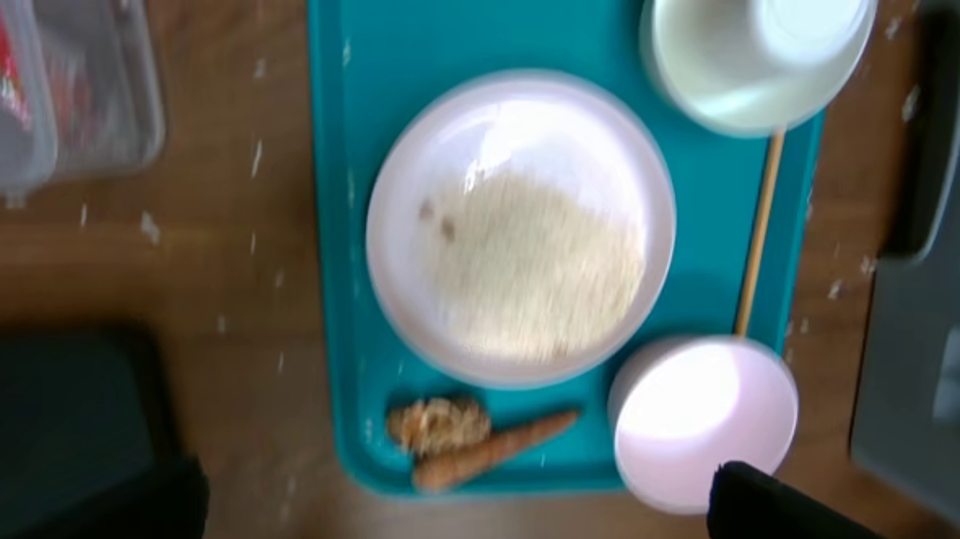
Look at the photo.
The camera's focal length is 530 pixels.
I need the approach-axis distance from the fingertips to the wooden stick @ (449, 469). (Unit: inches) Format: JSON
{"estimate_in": 7.5}

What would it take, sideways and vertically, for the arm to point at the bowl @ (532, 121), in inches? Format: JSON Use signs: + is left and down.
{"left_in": -1.7, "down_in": -1.1}

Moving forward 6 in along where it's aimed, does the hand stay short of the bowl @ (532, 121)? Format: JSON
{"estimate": true}

